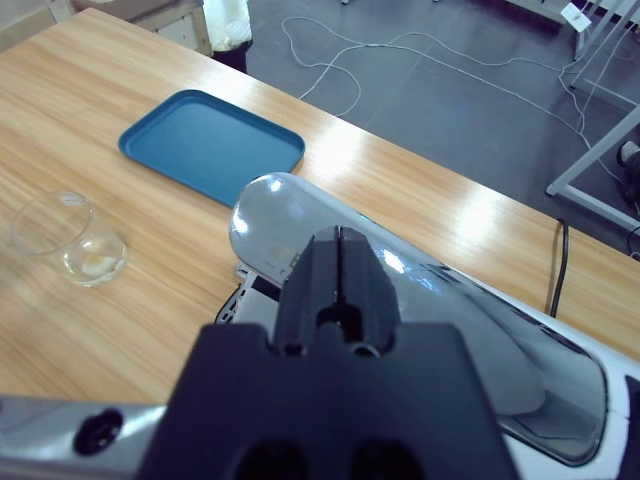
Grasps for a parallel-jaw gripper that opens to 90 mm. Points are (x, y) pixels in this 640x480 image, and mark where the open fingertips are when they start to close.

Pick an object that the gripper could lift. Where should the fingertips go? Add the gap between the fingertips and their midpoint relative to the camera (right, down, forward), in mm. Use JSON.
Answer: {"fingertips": [[20, 245], [91, 198]], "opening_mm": 77, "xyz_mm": [-276, -35, 297]}

